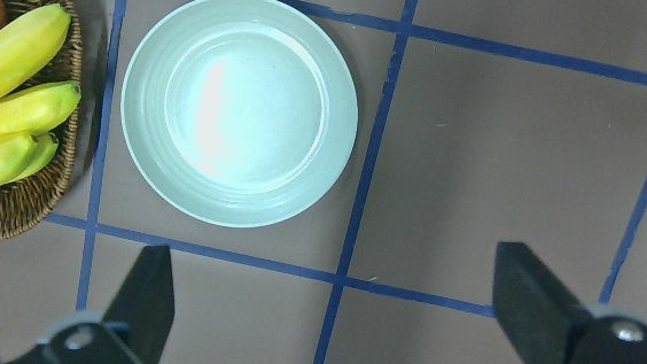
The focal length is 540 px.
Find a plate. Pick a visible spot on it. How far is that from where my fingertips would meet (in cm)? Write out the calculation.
Where the fingertips would meet: pixel (332, 256), depth ≈ 15.9 cm
Plate: pixel (240, 109), depth ≈ 46.1 cm
Ahead = object depth − fingertip depth = 46.1 − 15.9 = 30.2 cm
Right of the fingertips ≈ -5.7 cm
Down from the fingertips ≈ -5.2 cm
Distance = √(ahead² + right² + down²) = √(30.2² + (-5.7)² + (-5.2)²) = 31.2 cm
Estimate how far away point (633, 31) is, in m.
0.43
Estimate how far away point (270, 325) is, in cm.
51.4
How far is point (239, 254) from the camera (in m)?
0.50
